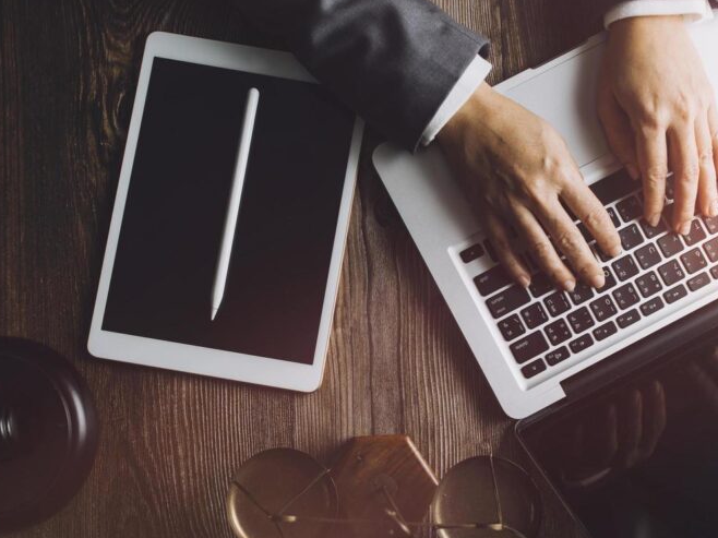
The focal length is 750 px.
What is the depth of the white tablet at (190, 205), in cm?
73.7
